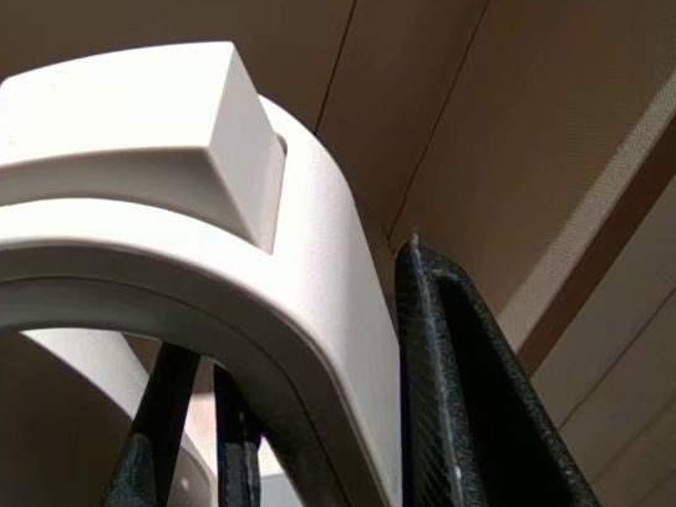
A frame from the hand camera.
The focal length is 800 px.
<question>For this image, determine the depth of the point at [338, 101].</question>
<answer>17.4 in</answer>
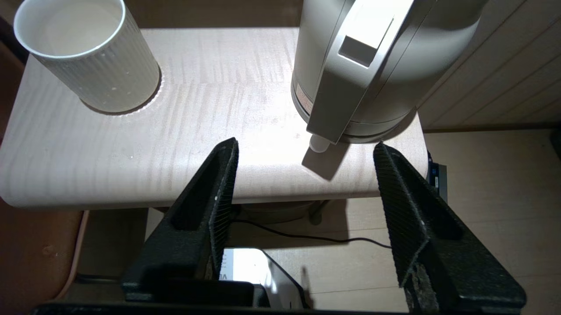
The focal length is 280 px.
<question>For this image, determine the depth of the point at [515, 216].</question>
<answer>43.0 in</answer>
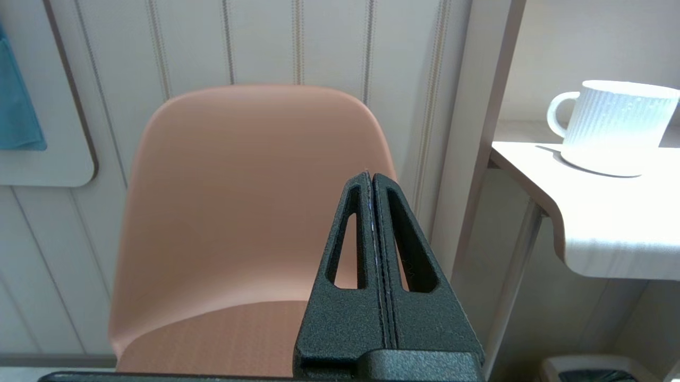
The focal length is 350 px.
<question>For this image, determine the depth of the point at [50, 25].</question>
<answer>19.9 in</answer>
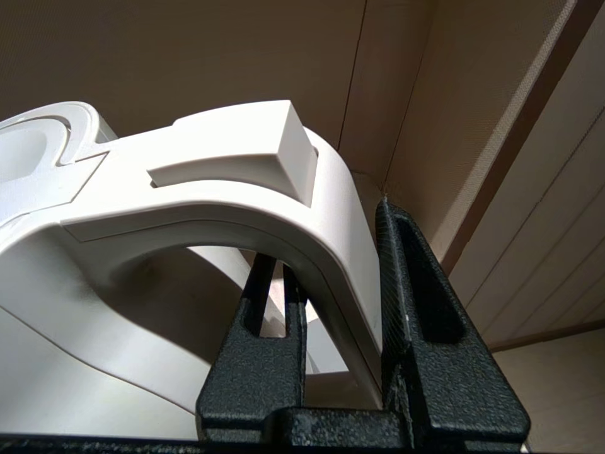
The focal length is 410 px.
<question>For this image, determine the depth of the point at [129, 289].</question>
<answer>5.0 in</answer>
